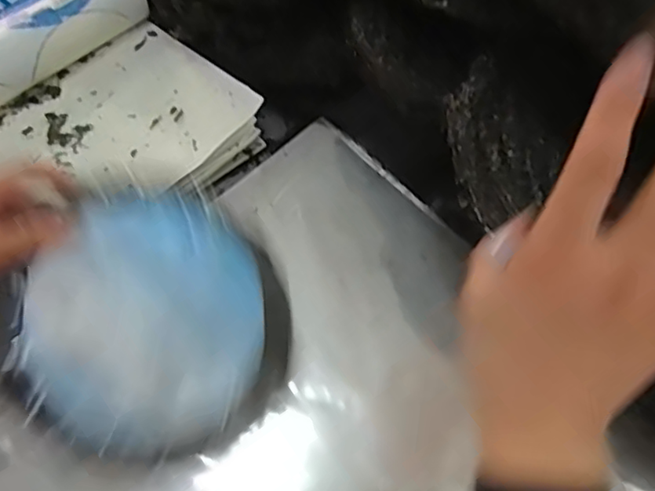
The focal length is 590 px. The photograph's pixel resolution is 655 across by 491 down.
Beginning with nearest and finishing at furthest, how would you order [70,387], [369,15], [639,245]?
[639,245], [70,387], [369,15]

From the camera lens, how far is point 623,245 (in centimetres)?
25.2

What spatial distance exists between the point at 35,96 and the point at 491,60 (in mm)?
421

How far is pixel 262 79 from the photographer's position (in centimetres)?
55.1

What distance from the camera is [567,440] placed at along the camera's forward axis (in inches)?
9.97

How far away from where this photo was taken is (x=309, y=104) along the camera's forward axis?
55.4 cm

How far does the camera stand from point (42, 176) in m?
0.40

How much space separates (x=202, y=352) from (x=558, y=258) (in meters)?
0.22

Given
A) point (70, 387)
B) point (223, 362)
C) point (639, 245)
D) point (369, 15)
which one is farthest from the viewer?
point (369, 15)

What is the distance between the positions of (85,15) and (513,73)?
0.40 meters

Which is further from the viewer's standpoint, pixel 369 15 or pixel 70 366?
pixel 369 15

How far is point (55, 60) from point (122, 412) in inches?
14.93

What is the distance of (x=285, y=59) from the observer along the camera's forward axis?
21.34 inches

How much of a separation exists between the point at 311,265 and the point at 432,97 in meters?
0.16

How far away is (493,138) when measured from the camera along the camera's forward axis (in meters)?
0.40

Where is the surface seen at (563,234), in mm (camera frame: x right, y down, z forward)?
(95, -4, 256)

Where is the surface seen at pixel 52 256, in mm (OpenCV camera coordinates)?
(-180, 7, 366)

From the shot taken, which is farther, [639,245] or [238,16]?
[238,16]

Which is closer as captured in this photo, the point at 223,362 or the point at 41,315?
the point at 41,315

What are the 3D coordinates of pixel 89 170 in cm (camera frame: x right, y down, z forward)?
(-21.5, -6.8, 51.4)

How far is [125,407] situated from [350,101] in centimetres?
33.4

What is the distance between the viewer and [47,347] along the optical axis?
337 millimetres

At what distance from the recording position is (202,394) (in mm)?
370
